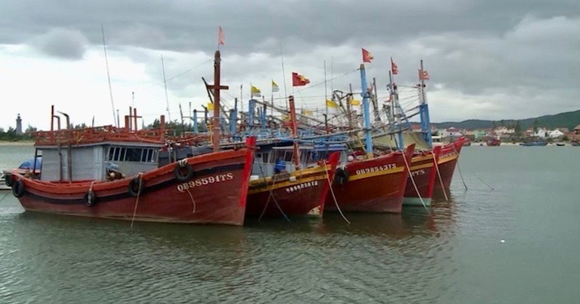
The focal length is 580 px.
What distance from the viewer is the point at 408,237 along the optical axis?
2059 centimetres

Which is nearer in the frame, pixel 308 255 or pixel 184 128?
pixel 308 255

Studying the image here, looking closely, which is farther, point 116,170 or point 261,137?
point 261,137

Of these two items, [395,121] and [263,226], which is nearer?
[263,226]

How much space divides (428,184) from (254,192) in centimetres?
963

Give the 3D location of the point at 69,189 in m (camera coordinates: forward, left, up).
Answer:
(23.48, 8.91, -1.53)

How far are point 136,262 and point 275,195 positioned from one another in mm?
7807

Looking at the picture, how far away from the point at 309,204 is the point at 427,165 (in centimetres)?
762

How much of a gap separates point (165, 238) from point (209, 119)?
11.3 m

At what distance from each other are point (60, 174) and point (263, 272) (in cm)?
1339

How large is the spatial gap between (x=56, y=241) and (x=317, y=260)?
9016 millimetres

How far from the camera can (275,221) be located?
22984mm

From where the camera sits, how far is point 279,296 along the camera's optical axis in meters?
13.5

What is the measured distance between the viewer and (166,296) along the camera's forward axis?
43.7 ft

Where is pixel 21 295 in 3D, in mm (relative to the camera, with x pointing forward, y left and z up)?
(13680, 6313, -3370)

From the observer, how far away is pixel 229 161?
774 inches

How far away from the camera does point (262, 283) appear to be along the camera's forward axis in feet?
47.4

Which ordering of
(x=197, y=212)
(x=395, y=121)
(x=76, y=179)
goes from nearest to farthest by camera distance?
(x=197, y=212)
(x=76, y=179)
(x=395, y=121)

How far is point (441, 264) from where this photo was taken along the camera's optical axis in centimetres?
1656

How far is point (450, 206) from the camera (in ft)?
99.3

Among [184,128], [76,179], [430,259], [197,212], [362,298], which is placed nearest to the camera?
[362,298]

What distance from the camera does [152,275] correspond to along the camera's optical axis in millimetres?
15008

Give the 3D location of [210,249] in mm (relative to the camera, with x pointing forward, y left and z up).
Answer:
(18000, 2460, -3013)
